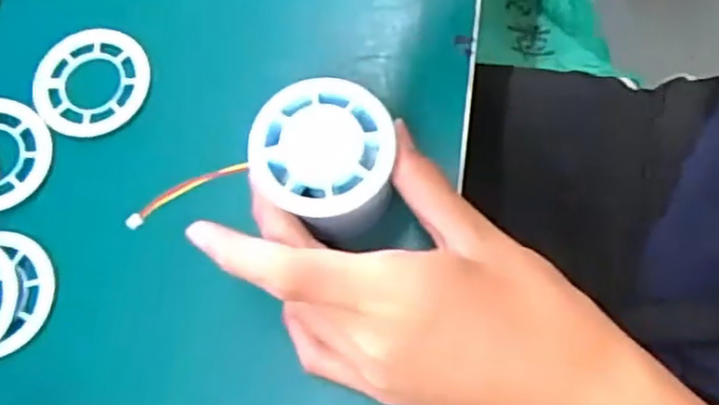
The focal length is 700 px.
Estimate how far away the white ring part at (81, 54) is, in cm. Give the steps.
Endpoints: (31, 84), (150, 84)
Actual size ≈ 5.9 cm
Size in pixels = 150 − 31 = 119 px
Depth = focal length × actual size ÷ size in pixels = 700 × 5.9 ÷ 119 = 34.7 cm
